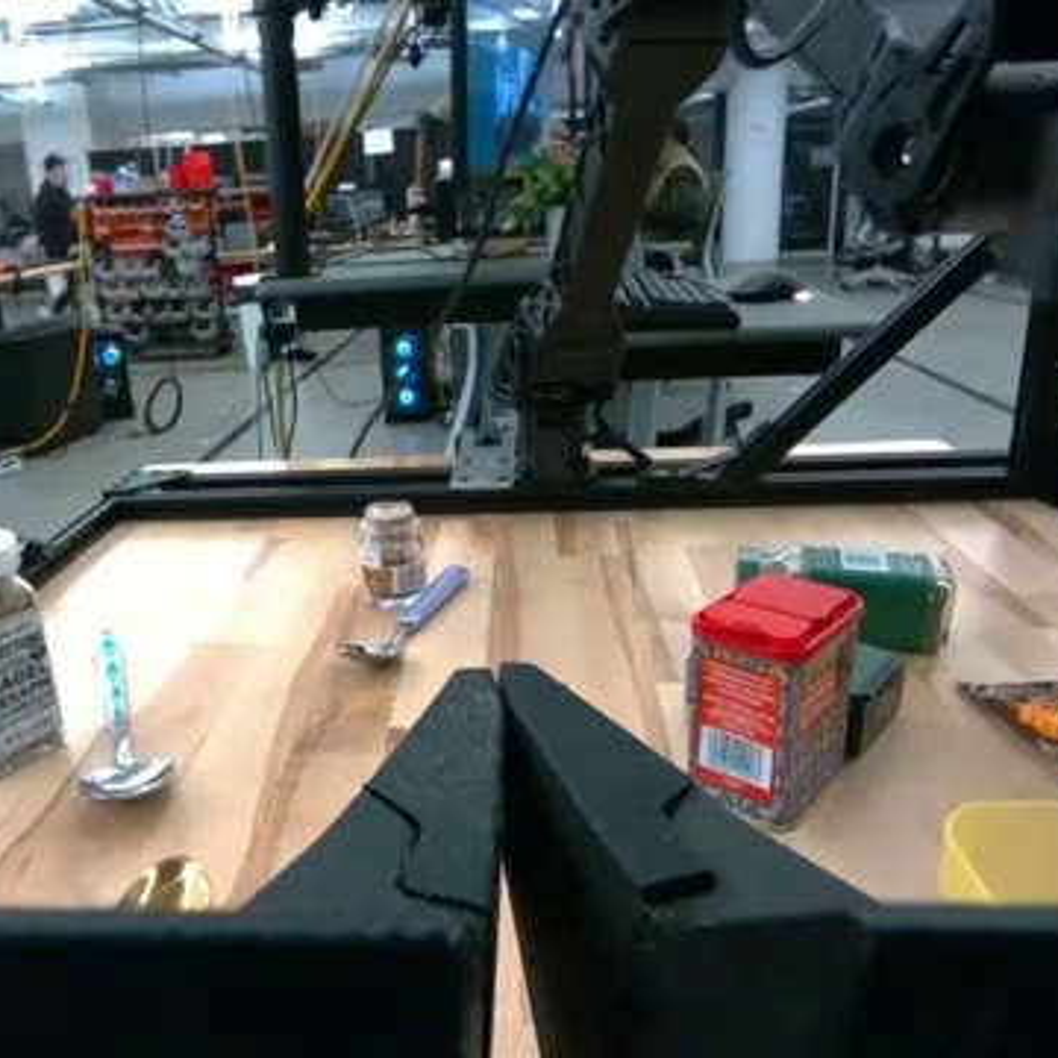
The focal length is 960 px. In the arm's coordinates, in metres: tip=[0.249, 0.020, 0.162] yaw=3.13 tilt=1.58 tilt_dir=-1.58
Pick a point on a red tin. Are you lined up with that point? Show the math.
Red tin: at (771, 692)
Going straight down, the gripper lands: below the picture
Gap right in the picture ≈ 0.115 m
Gap up in the picture ≈ 0.217 m
Picture right, in the arm's axes = (cos(yaw), sin(yaw)) = (cos(3.13), sin(3.13)) = (-1.000, 0.012)
Picture up, in the arm's axes = (-sin(yaw), cos(yaw)) = (-0.012, -1.000)
Move = gap right * picture right + gap up * picture up = 0.115 * (-1.000, 0.012) + 0.217 * (-0.012, -1.000) = (-0.118, -0.216) m
Goal = tip + move = (0.249, 0.020) + (-0.118, -0.216) = (0.131, -0.196) m
Distance to move = sqrt((-0.118)^2 + (-0.216)^2) = 0.246 m
Lined up (within 0.02 m)? 0.246 >= 0.02, so no
